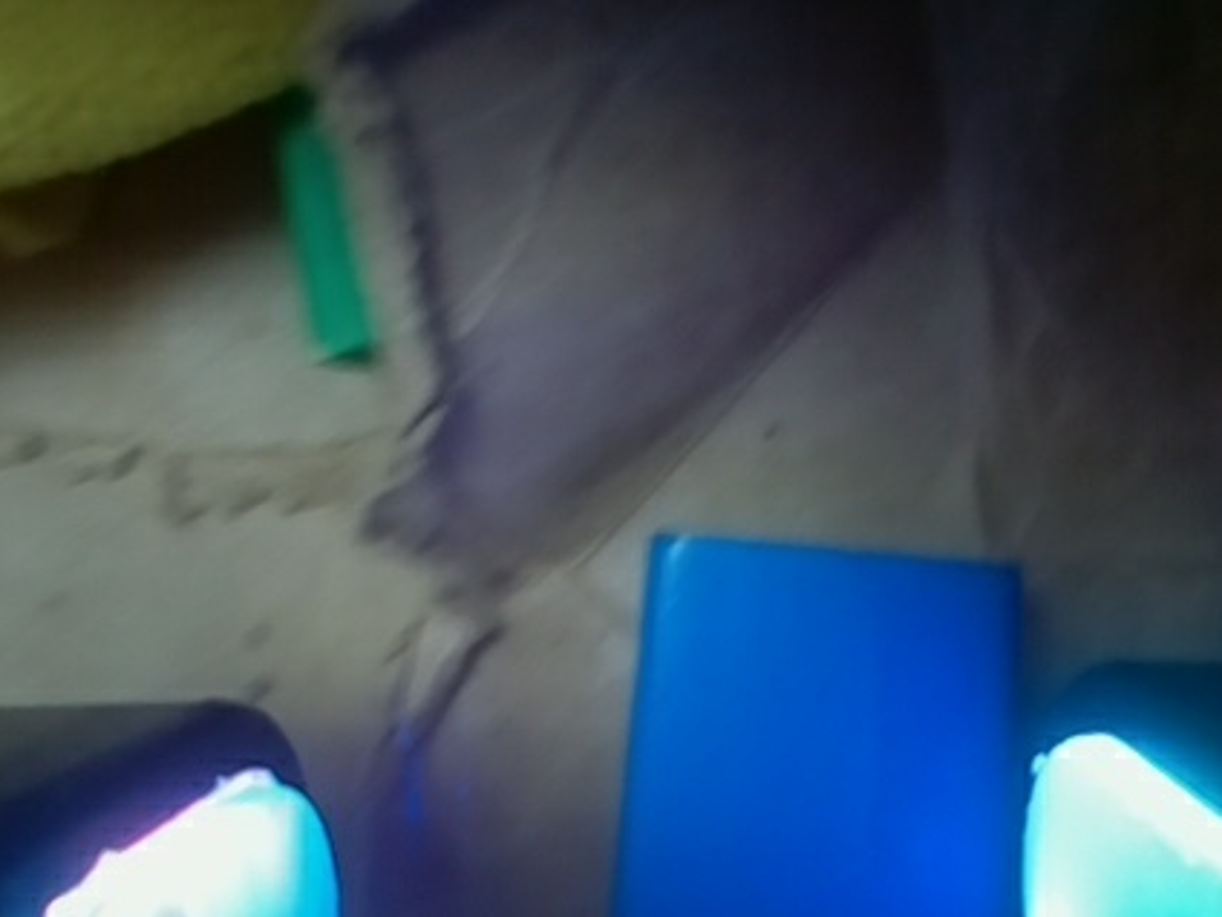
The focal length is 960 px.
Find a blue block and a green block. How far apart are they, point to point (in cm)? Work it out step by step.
Blue block: at (811, 829), depth ≈ 7.3 cm
Green block: at (327, 243), depth ≈ 8.4 cm
Gap across the image ≈ 6.3 cm
Depth gap = 8.4 - 7.3 = 1.1 cm
Total distance = √(gap across the image² + depth gap²) = √(6.3² + 1.1²) = 6.4 cm
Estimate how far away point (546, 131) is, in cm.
7.8
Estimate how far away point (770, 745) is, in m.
0.074
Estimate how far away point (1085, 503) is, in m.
0.091
